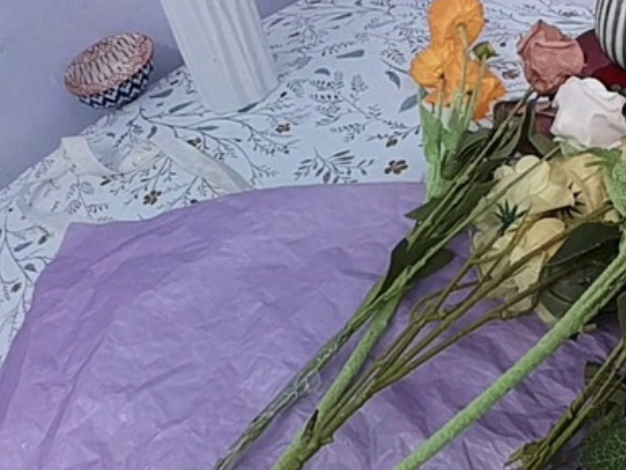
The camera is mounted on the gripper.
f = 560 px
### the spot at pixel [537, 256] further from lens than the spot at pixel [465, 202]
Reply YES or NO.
NO

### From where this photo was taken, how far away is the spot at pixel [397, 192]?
35.9cm

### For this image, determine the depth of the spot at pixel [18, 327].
38.7cm

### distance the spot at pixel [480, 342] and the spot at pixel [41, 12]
61.9cm

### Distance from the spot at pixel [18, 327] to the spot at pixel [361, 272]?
27.1cm

